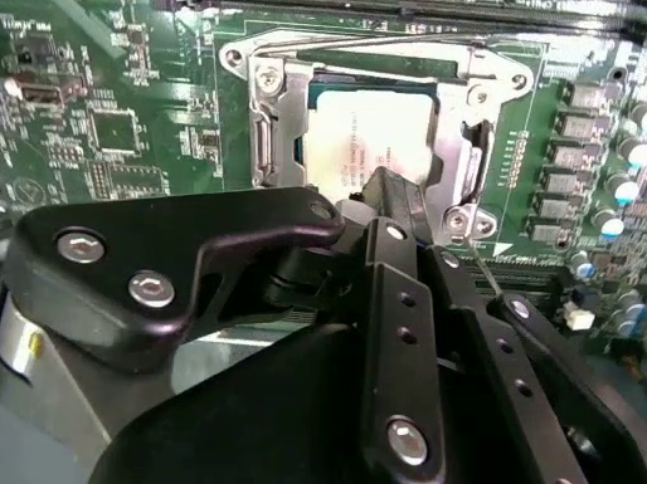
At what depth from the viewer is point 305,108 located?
6.51 inches

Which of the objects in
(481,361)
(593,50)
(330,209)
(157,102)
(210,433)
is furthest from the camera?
(157,102)

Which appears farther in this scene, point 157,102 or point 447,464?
point 157,102

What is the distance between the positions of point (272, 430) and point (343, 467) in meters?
0.010

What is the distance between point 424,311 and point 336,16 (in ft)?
0.345

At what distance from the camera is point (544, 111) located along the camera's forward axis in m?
0.164

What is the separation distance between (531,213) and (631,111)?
1.89 inches

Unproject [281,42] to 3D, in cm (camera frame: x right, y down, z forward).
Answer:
(-1.3, -6.4, 15.9)

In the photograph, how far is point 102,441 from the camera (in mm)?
64

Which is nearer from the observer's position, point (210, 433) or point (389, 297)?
point (210, 433)

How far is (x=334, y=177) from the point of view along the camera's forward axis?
17.6cm

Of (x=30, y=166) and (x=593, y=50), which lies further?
(x=30, y=166)

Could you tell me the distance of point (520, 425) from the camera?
0.072 m

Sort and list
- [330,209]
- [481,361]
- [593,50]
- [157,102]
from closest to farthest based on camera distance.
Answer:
[481,361]
[330,209]
[593,50]
[157,102]

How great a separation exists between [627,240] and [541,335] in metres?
0.107

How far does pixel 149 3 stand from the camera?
0.159 metres

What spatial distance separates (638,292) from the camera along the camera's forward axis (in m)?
0.199

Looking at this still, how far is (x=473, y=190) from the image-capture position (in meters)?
0.176

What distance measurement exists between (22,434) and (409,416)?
0.570 ft

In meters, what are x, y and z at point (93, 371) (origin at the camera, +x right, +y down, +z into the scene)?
(-0.031, 0.018, 0.070)

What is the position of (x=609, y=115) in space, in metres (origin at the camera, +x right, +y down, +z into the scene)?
(0.097, -0.043, 0.162)

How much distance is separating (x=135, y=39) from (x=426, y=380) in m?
0.147

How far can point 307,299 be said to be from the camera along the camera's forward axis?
0.111m
